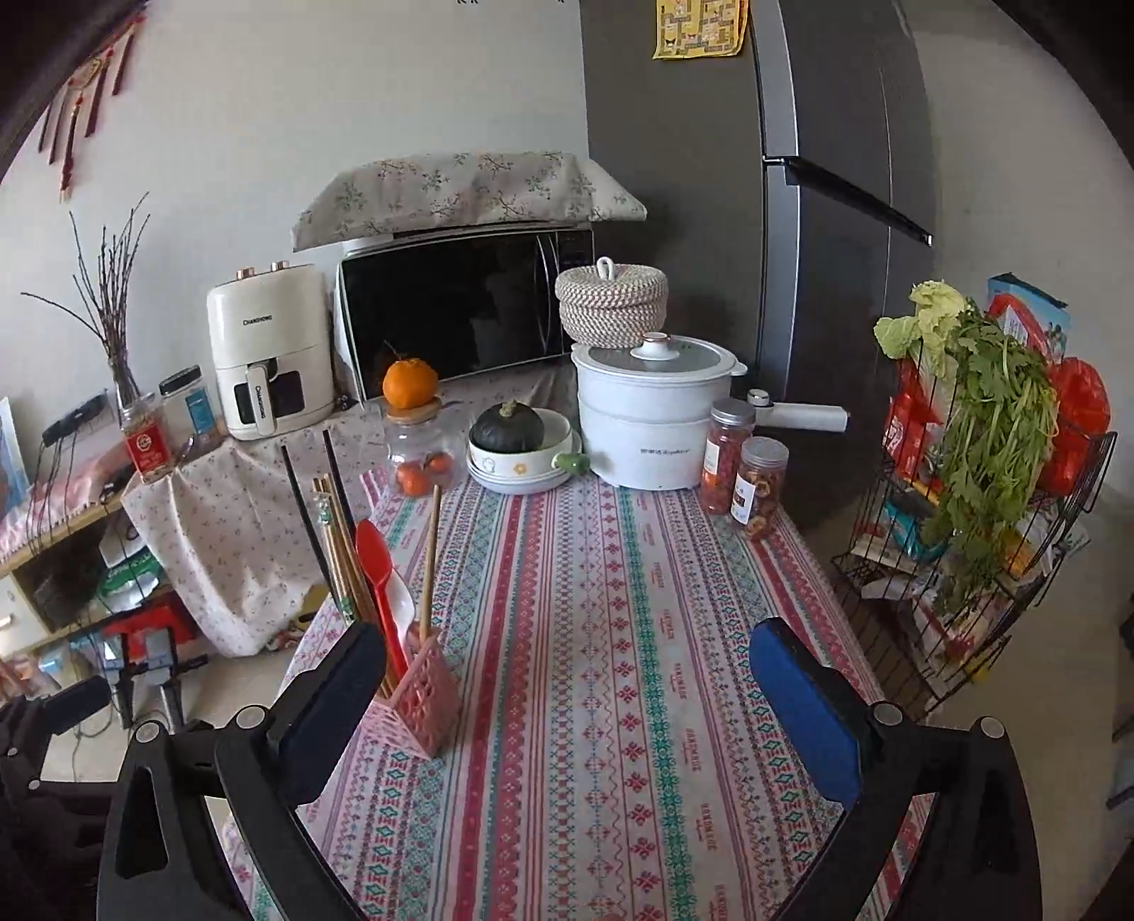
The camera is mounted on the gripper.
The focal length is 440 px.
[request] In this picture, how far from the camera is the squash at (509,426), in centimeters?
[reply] 59.0cm
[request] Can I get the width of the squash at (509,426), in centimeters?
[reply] 10.2cm
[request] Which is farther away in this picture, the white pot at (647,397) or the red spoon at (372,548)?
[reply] the white pot
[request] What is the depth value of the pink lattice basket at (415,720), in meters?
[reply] 0.275m
